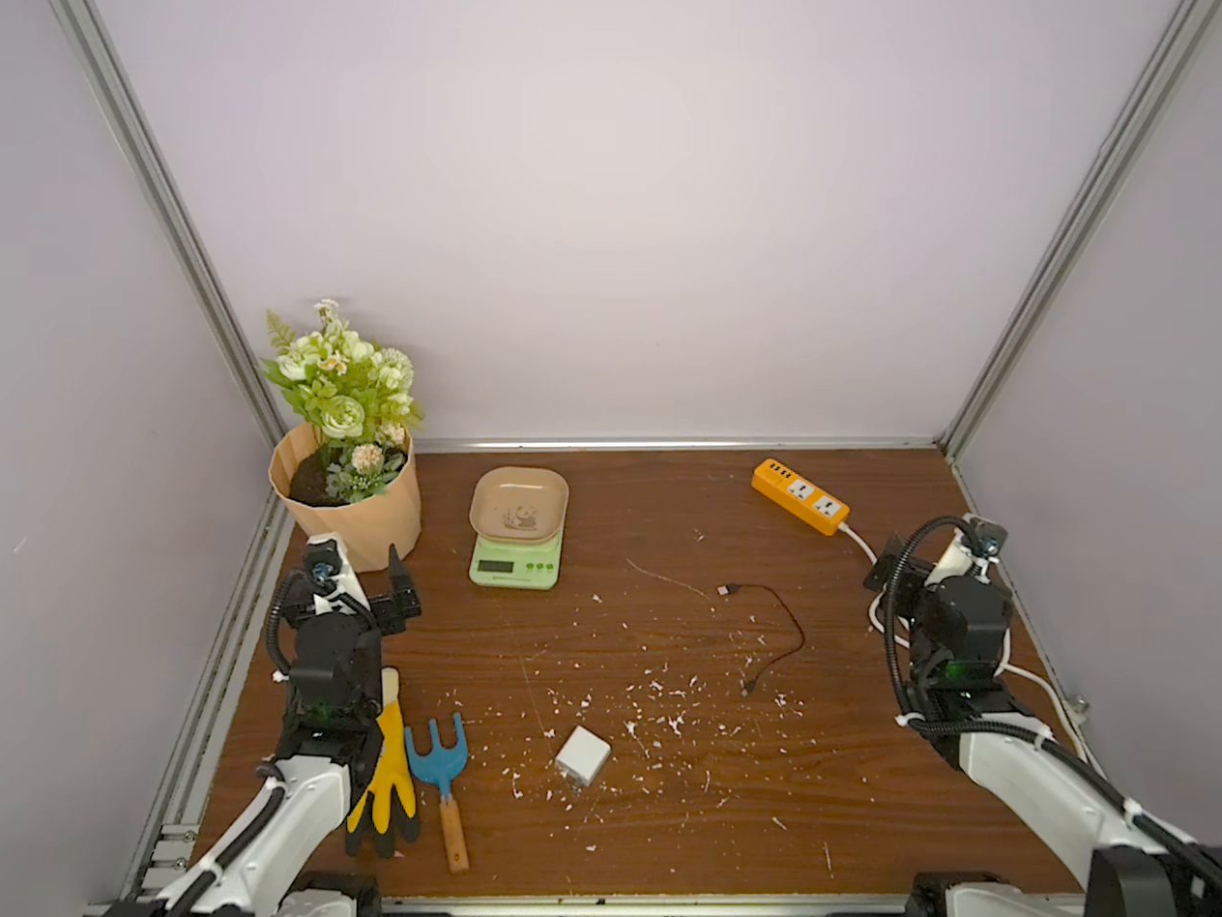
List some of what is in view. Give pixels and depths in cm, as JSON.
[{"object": "green electronic scale", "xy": [497, 564], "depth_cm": 106.3}, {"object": "beige panda bowl", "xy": [509, 505], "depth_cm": 110.3}, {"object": "blue garden fork", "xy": [438, 761], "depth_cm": 87.2}, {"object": "green white artificial flowers", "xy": [359, 408], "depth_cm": 91.4}]
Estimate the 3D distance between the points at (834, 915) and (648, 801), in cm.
23.1
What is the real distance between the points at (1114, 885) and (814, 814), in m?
0.443
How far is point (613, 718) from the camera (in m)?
0.922
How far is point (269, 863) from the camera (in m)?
0.493
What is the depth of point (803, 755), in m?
0.890
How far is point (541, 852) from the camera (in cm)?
81.9
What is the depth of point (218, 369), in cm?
108.8
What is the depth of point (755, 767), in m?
0.879
